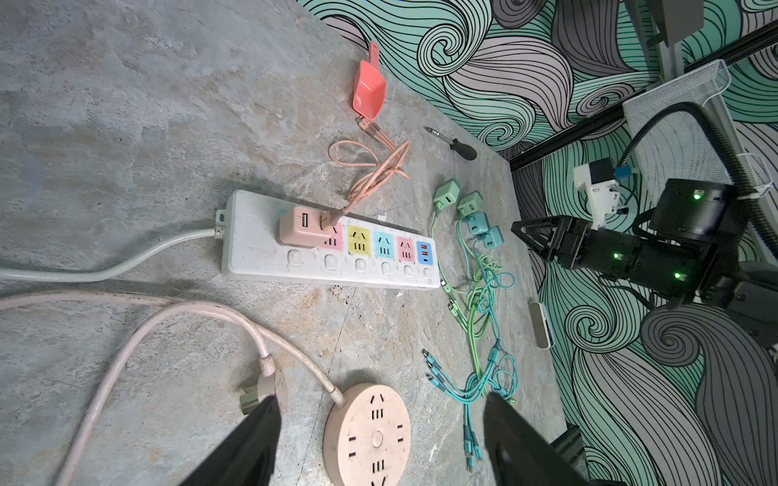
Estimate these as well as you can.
What sign is the white power strip's horizontal offset from centre if leftward counts as positive, positive or negative?
=> Positive
Suppose the white power strip and the round pink socket switched positions. On which side of the round pink socket would the white power strip then be, left or right?
=> Right
If I slice the image with a vertical cut through the gripper, which piece, right or left, would contain the pink adapter?
=> Left
